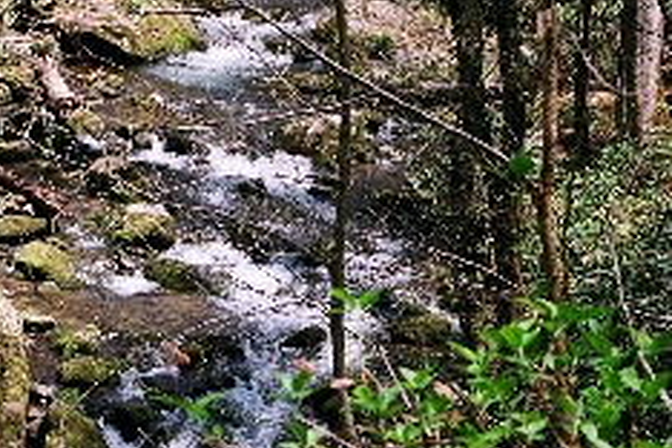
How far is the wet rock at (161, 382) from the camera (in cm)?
920.3
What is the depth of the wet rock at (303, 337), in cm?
955.5
